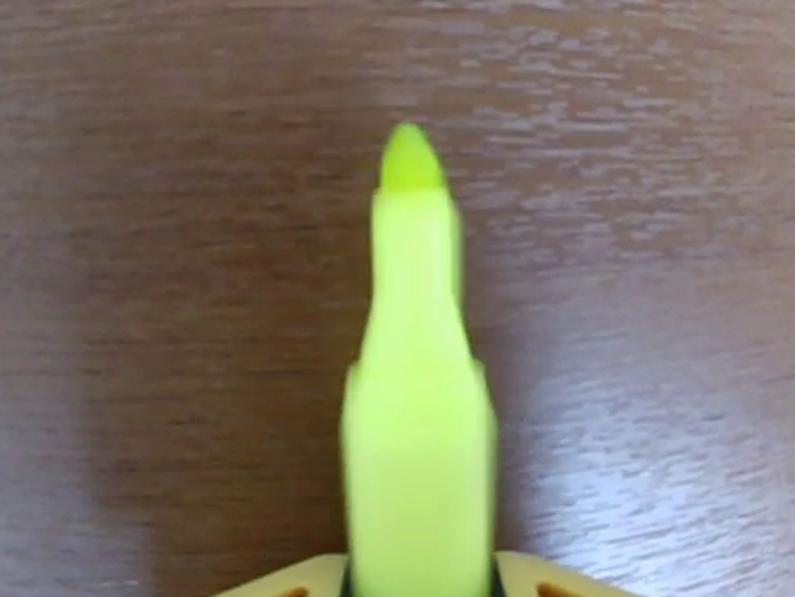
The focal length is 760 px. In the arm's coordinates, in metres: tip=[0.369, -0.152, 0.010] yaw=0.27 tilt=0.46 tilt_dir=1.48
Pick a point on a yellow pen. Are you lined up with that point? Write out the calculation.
Yellow pen: pixel (417, 442)
Going straight down, the gripper lands at: (449, 574)
Offset right in the picture ≈ -0.006 m
Offset up in the picture ≈ 0.026 m
Picture right, in the arm's axes = (cos(yaw), sin(yaw)) = (cos(0.27), sin(0.27)) = (0.964, 0.267)
Picture up, in the arm's axes = (-sin(yaw), cos(yaw)) = (-0.267, 0.964)
Move = offset right × picture right + offset up × picture up = -0.006 × (0.964, 0.267) + 0.026 × (-0.267, 0.964) = (-0.013, 0.023) m
New position = tip + move = (0.369, -0.152) + (-0.013, 0.023) = (0.356, -0.129) m
Distance to move = √((-0.013)² + 0.023²) = 0.026 m
Lined up (within 0.02 m)? 0.026 ≥ 0.02, so no
